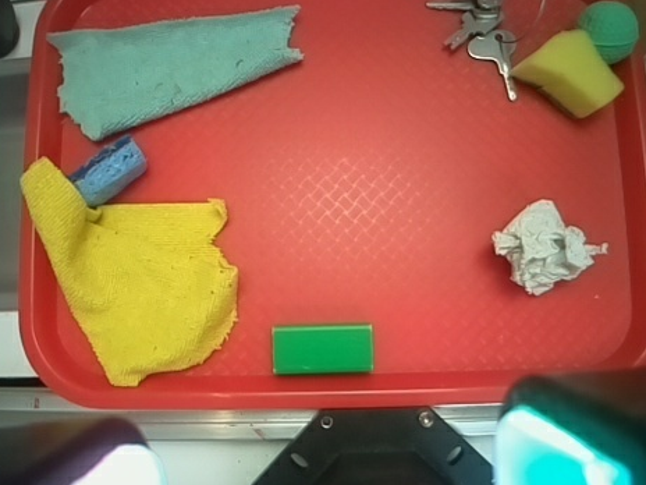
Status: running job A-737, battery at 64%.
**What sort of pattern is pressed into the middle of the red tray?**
A crisscross, woven-looking pattern.

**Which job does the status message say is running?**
Job A-737.

**If I drew a straight line from the red tray at (372, 123) to the white paper at (543, 244), how long would it be, in centimeters? Tell me briefly.**
About 13.4 centimeters apart.

**Camera distance of the red tray at (372, 123), in centimeters? Answer in a sentence.**
I'd say 31.1 centimeters.

**How far is the spot at (302, 193) to the spot at (128, 14), in centimeters? Tell me briefly.**
Around 17.8 centimeters, point to point.

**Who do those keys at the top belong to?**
Can't tell from the photo.

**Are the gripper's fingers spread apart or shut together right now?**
The gripper is open.

